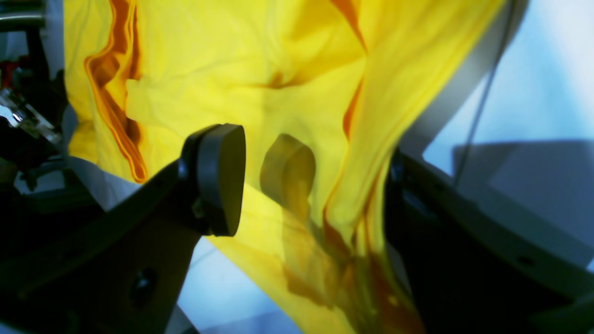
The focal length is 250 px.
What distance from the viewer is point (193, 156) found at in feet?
0.27

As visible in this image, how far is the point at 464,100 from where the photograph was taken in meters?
0.09

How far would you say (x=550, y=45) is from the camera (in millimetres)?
74

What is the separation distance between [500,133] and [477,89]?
17 mm

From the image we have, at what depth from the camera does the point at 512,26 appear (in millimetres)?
78

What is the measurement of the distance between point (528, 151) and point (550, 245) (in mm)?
32

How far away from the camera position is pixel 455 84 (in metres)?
0.08

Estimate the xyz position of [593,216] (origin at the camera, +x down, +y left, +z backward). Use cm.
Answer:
(1.5, -9.0, -7.6)

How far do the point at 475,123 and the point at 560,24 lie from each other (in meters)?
0.03

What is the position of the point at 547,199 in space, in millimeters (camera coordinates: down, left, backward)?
(10, -81, -82)

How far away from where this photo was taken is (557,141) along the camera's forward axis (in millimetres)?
78

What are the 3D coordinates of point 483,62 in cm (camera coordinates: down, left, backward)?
(-3.4, -6.1, -8.2)

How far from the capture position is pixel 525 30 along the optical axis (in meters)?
0.08

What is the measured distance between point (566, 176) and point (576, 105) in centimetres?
2.2

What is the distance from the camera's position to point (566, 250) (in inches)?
3.18

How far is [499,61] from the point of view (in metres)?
0.08

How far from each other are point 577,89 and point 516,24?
0.03 metres
